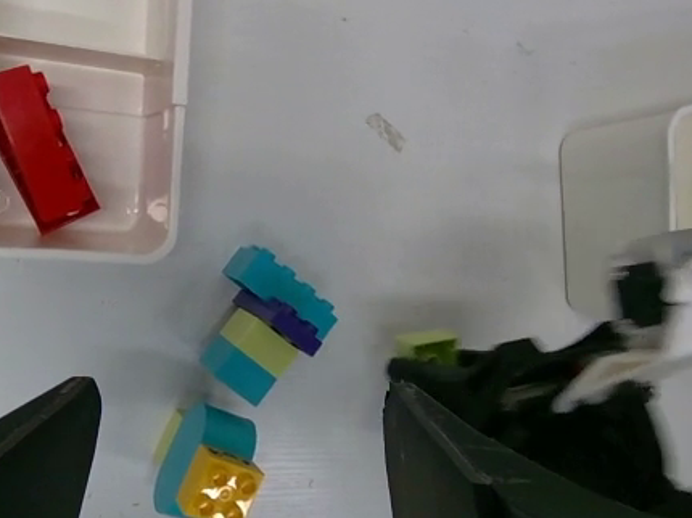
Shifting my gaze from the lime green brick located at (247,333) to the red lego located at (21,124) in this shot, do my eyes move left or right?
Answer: Left
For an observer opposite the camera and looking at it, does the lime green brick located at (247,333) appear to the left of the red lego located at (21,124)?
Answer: Yes
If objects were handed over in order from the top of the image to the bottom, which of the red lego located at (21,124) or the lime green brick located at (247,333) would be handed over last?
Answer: The lime green brick
